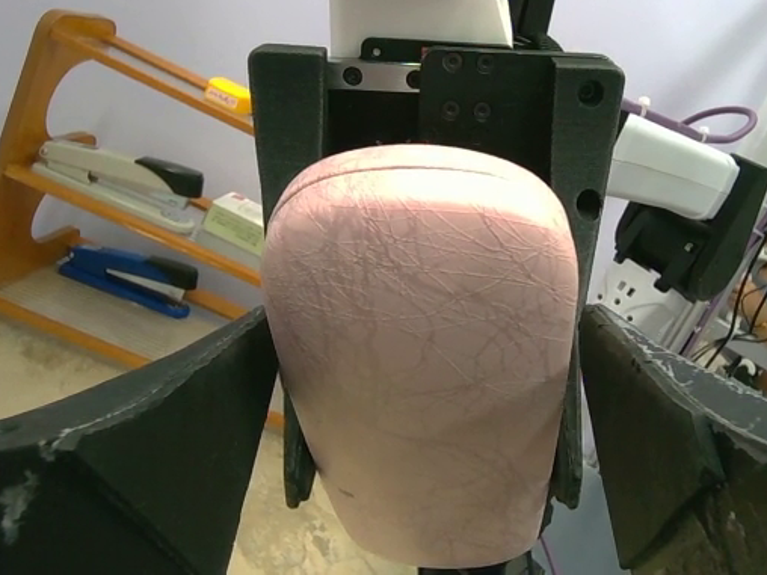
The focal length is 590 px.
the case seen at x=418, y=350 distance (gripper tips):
4 centimeters
